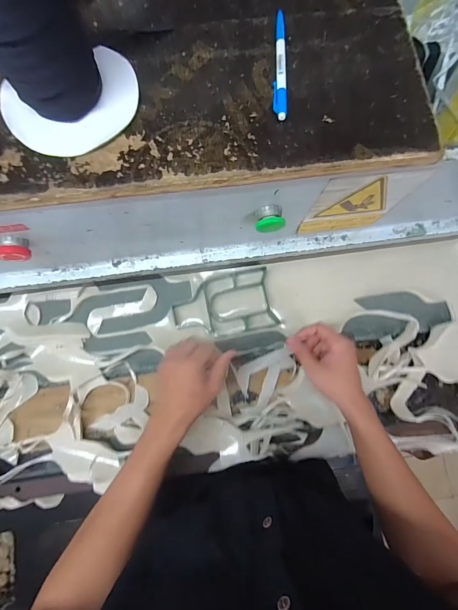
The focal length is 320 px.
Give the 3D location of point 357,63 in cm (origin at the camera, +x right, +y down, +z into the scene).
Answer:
(13.9, -26.1, 34.5)

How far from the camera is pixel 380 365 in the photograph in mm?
578

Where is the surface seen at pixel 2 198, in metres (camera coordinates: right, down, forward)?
(-0.220, -0.104, 0.311)

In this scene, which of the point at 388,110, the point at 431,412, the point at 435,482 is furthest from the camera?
the point at 435,482

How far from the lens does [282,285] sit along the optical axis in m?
0.60

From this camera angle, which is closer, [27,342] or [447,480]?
[27,342]

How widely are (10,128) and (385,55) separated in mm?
400

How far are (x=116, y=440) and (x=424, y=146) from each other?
60.4 cm

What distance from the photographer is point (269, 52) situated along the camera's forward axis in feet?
1.13

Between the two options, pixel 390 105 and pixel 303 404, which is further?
pixel 303 404

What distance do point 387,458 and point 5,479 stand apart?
1.928 feet

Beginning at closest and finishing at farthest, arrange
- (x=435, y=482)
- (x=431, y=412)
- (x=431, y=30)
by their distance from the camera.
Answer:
(x=431, y=30), (x=431, y=412), (x=435, y=482)

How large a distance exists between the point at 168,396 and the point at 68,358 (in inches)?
9.96

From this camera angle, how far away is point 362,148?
1.060 feet

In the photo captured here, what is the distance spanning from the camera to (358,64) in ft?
1.13

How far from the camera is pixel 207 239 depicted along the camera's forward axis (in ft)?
1.76

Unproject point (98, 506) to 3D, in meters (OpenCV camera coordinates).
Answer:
(-0.158, 0.245, 0.388)

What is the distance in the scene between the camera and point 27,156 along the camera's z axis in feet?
1.04

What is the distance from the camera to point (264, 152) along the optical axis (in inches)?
12.66

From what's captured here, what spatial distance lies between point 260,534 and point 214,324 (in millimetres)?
322

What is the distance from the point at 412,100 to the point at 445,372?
468 millimetres

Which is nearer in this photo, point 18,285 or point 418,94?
point 418,94

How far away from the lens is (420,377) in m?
0.58
